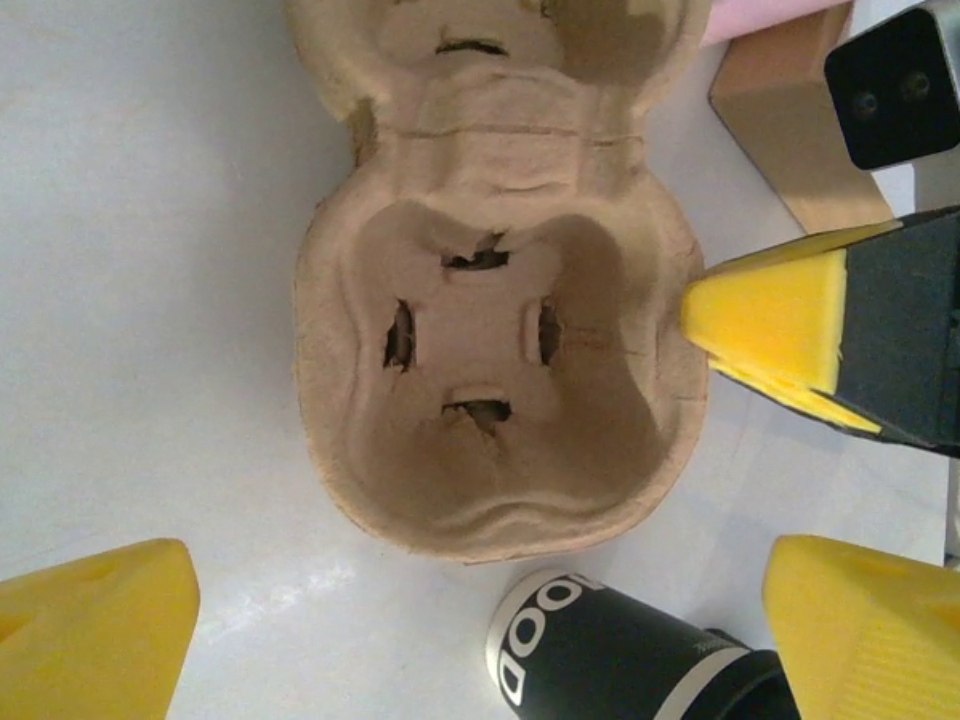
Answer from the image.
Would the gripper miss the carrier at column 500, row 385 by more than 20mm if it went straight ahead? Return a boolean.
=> true
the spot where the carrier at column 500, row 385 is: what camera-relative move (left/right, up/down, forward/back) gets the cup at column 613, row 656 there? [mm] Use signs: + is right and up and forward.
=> [-42, +101, -24]
